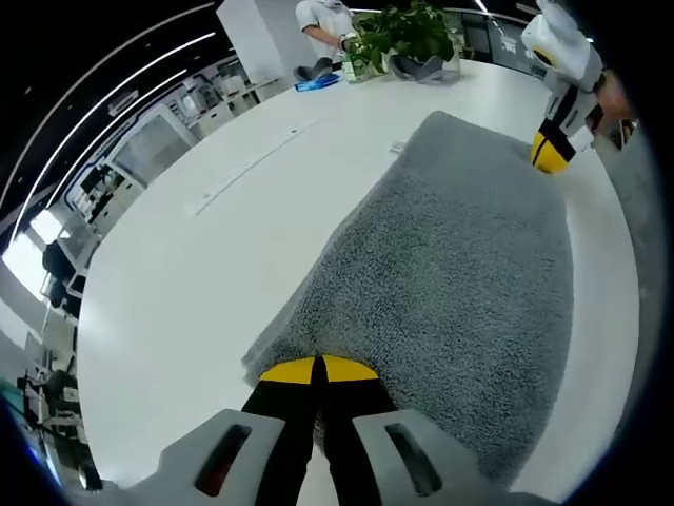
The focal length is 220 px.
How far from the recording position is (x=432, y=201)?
0.449ft

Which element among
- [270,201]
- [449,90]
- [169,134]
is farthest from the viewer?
[169,134]

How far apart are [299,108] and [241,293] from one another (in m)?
0.543

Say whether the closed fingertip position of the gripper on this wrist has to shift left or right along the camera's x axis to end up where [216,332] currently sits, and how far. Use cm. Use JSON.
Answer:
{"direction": "left", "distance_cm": 8.7}

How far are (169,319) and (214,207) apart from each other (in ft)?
0.562

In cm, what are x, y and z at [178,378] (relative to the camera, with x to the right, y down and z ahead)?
(-12.8, 10.5, 13.9)

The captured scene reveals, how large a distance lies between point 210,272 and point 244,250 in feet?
0.145

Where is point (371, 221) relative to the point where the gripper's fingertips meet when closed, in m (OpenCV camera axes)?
(0.030, -0.073, 0.016)

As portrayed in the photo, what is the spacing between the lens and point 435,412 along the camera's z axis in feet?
0.251

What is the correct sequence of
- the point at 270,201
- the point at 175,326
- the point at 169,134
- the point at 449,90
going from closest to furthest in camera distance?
1. the point at 175,326
2. the point at 270,201
3. the point at 449,90
4. the point at 169,134

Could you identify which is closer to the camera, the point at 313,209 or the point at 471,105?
the point at 313,209

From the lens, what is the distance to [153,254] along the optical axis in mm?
276

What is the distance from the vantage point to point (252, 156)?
355 millimetres

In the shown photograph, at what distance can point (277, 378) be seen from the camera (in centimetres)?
8.3

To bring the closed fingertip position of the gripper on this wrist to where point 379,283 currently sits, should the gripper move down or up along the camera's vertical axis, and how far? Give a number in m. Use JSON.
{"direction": "up", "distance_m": 0.036}

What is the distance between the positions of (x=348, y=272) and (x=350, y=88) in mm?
669

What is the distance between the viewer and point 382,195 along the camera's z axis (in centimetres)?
15.0

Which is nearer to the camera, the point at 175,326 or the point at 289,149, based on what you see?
the point at 175,326

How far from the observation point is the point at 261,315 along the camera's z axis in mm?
156

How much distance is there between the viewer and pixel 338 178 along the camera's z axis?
0.231 m

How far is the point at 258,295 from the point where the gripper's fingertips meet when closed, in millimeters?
70

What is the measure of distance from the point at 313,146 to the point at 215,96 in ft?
11.105

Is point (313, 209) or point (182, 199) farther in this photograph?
point (182, 199)

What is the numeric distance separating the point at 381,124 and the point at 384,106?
0.103 m

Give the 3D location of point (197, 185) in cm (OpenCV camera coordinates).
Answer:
(-26.0, -14.3, 37.6)

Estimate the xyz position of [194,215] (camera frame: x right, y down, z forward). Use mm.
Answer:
(-203, -62, 294)

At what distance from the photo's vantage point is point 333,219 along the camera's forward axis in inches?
7.60
